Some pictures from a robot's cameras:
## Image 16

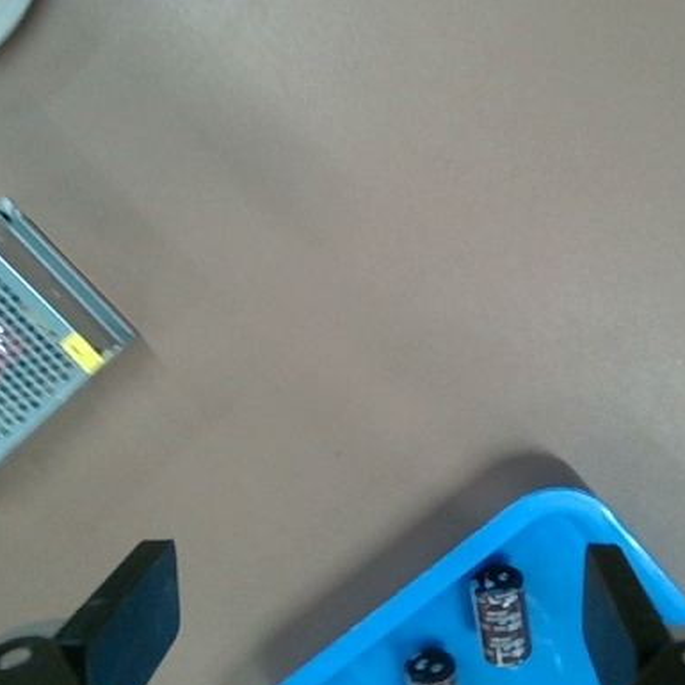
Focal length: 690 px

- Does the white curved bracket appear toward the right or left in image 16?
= left
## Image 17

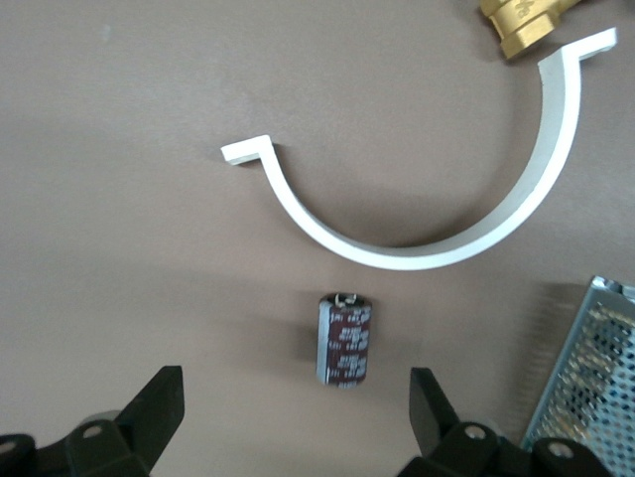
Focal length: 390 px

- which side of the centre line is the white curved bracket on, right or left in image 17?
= right
